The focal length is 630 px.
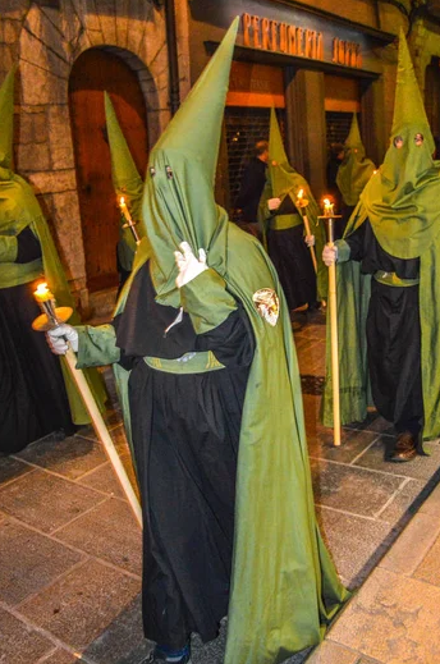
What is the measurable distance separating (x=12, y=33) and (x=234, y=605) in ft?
21.4

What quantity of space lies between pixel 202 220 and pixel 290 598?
1610 millimetres

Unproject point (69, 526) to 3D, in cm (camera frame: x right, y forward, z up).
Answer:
(-95, 399, -123)

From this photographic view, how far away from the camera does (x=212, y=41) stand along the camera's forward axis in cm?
951

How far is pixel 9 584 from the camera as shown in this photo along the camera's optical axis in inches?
137

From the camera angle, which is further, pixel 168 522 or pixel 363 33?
pixel 363 33

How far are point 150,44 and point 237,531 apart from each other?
7.69m

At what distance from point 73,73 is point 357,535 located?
6.74 m

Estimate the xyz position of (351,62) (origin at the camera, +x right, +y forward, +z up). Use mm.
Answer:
(2803, 13298, 5772)

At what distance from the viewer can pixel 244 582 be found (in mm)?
2547

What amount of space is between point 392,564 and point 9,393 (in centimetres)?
326

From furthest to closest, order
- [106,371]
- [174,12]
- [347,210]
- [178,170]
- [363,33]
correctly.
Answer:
[363,33], [347,210], [174,12], [106,371], [178,170]

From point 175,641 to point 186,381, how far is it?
1097 millimetres

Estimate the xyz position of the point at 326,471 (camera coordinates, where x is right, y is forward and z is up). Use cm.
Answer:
(75, 448, -98)

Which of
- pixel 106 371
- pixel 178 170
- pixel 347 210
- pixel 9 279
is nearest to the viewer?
pixel 178 170

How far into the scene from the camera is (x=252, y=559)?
2551 mm

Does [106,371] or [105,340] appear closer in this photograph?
[105,340]

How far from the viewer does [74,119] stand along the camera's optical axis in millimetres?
8066

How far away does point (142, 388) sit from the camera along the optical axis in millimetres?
2686

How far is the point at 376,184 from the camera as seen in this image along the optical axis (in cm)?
464

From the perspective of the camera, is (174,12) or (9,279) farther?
(174,12)

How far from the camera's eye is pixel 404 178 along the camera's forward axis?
4.33 m

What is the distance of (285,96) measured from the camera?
464 inches
